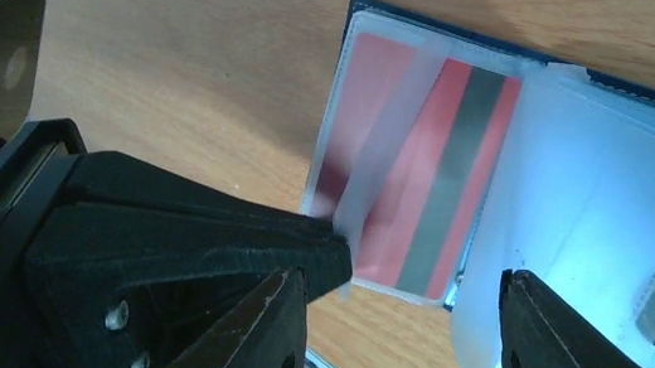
Calling sorted(objects, key=lambda o: o.y) on pixel coordinates with y pointing down, which is last, the reddish credit card @ x=418, y=223 or the wallet @ x=476, y=155? Return JSON. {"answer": "the reddish credit card"}
If you slide a sheet of paper up over the printed photo from its bottom edge, which of the wallet @ x=476, y=155 or the reddish credit card @ x=418, y=223 gets hidden first? Return JSON. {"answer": "the reddish credit card"}
